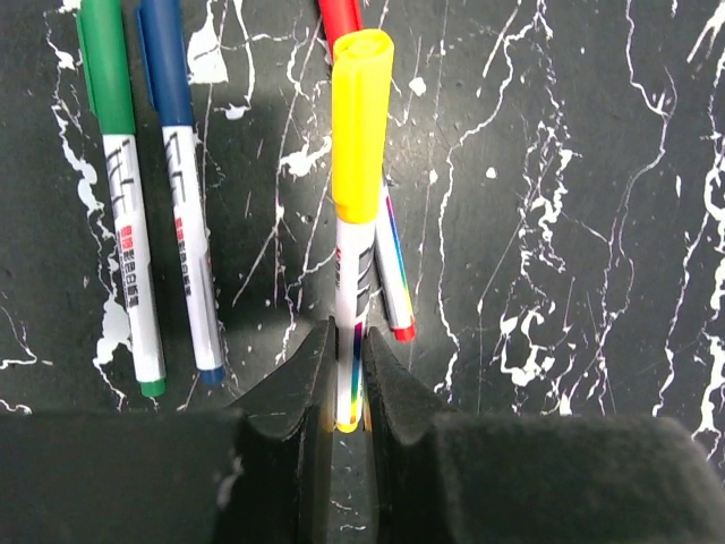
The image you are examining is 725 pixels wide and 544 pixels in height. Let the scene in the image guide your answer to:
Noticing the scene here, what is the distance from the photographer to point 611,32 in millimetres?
187

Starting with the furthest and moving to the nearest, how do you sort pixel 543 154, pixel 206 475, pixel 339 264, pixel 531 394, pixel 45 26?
pixel 531 394, pixel 543 154, pixel 45 26, pixel 339 264, pixel 206 475

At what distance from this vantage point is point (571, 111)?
0.632 ft

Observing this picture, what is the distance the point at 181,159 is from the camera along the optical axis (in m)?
0.155

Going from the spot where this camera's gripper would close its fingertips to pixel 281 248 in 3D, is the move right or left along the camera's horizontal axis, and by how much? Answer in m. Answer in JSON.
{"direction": "left", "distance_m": 0.028}

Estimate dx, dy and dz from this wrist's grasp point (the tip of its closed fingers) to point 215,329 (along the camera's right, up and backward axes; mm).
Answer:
(-53, -3, -27)

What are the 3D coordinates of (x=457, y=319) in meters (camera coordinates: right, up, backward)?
(0.048, -0.021, -0.207)

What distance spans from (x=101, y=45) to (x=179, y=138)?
0.035m

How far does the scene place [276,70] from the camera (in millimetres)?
163

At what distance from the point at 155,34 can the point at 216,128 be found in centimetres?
3.5

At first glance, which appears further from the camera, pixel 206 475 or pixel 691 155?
pixel 691 155

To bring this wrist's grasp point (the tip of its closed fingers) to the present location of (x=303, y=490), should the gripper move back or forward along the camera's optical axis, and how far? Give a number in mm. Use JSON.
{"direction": "back", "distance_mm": 80}

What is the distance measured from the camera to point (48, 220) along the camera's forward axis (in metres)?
0.159

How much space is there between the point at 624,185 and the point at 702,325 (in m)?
0.102

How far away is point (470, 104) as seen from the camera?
182 mm

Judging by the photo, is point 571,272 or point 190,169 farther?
point 571,272

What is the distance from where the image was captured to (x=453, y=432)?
0.110ft

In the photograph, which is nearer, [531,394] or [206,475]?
[206,475]

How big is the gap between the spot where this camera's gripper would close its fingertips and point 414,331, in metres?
0.054

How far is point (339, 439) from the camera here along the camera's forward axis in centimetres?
21.1

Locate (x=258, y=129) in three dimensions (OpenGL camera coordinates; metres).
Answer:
(-0.036, 0.054, -0.167)

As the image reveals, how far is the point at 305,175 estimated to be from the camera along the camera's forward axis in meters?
0.175

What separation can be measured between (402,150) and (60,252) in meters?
0.136

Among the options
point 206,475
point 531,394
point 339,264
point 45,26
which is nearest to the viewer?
point 206,475

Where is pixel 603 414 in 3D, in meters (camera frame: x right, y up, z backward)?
(0.138, -0.077, -0.245)

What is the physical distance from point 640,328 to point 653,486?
243mm

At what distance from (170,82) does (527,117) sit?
142mm
